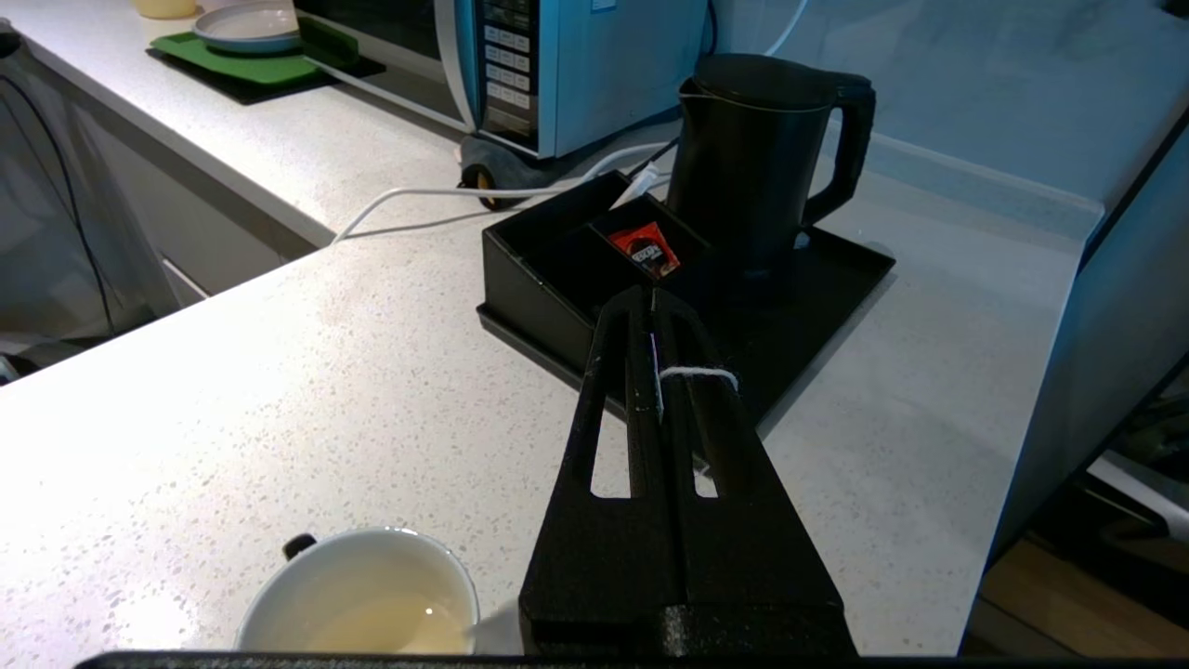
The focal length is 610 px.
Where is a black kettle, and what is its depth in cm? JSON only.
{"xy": [757, 98], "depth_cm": 45.5}
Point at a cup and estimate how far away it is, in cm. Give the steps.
Location: (369, 593)
Edge pixels: (263, 588), (475, 592)
Size in the image = √((475 - 263)² + (592 - 588)²) = 212 px
Real size ≈ 8.4 cm
Depth = focal length · real size / size in the image = 610 · 8.4 / 212 = 24.2 cm
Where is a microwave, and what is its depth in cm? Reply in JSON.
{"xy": [539, 72], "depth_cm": 62.5}
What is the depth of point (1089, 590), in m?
1.272
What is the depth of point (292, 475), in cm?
39.3
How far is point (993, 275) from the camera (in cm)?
63.2
